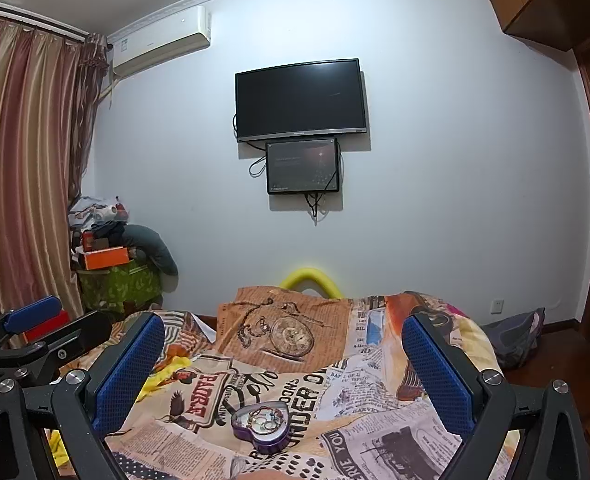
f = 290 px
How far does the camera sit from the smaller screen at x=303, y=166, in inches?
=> Around 58.9 in.
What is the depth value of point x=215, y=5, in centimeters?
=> Its depth is about 148.5 cm.
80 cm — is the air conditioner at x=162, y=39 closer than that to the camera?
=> Nope
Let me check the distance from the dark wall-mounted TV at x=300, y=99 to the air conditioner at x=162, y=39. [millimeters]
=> Approximately 1126 mm.
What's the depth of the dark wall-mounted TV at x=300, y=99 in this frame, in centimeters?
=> 144.0 cm.
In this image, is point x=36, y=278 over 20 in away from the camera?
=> Yep
